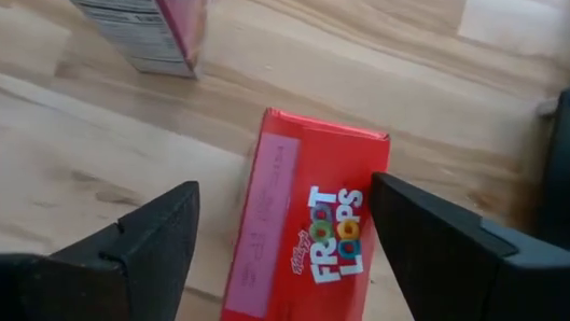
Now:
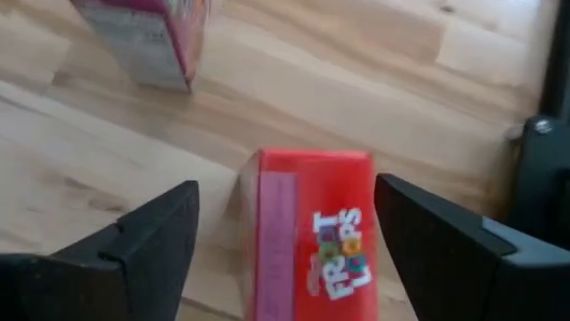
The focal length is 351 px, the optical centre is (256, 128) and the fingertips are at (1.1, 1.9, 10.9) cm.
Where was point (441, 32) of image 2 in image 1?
[463, 1]
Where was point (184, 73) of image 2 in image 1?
[185, 56]
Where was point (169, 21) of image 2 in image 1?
out of view
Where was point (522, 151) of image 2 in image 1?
[556, 127]
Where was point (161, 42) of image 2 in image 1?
[155, 23]
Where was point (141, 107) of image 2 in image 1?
[146, 95]
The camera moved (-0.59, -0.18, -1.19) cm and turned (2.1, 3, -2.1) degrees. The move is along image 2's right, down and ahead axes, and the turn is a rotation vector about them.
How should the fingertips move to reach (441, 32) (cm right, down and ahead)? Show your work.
Same point in image 1: (463, 1)
Lens distortion: small
Corrected for the turn = (463, 1) rotated by (-2.1, -3, 2.1) degrees = (441, 26)
Disparity in y = 26 − 32 = -6 px, too small to triangulate
Estimated depth ≈ 28.1 cm
Right of the camera = (x − centre x) × depth ÷ focal length = (441 − 256) × 28.1 ÷ 351 = 14.8 cm
Down from the camera = (y − centre y) × depth ÷ focal length = (32 − 128) × 28.1 ÷ 351 = -7.7 cm
From the fingertips = (right, down, depth) − fingertips = (14.8, -7.7, 28.1) − (1.1, 1.9, 10.9) = (13.7, -9.6, 17.2) cm
Between the fingers? no
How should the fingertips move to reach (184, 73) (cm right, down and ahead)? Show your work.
Same point in image 1: (185, 56)
Lens distortion: small
Corrected for the turn = (185, 56) rotated by (-2.1, -3, 2.1) degrees = (169, 66)
Disparity in x = 169 − 184 = -15 px
Pixels from centre = 169 − 256 = -87 px
Depth = (focal length × move right − pixels from centre × move ahead) ÷ disparity = (351 × (-0.59) − (-87) × (-1.19)) ÷ (-15) = (-207.09 − 103.53) ÷ (-15) = -310.62 ÷ (-15) = 20.7 cm
Right of the camera = (x − centre x) × depth ÷ focal length = (184 − 256) × 20.7 ÷ 351 = -4.2 cm
Down from the camera = (y − centre y) × depth ÷ focal length = (73 − 128) × 20.7 ÷ 351 = -3.2 cm
From the fingertips = (right, down, depth) − fingertips = (-4.2, -3.2, 20.7) − (1.1, 1.9, 10.9) = (-5.3, -5.1, 9.8) cm
Between the fingers? no
